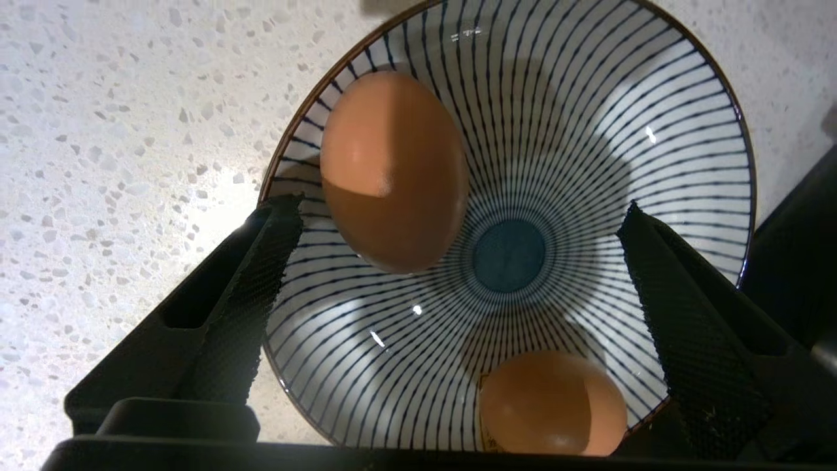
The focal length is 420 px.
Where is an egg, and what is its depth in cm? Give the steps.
Position in the image: (393, 165)
Edge pixels: (394, 72), (394, 272)
Span in pixels = 272 - 72 = 200 px
Real span ≈ 5.6 cm
Distance = focal length · real span / span in pixels = 420 · 5.6 / 200 = 11.8 cm
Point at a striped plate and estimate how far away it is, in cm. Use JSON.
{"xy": [579, 86], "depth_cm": 14.6}
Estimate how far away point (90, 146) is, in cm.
13.0
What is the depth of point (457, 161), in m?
0.118
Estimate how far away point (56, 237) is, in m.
0.136
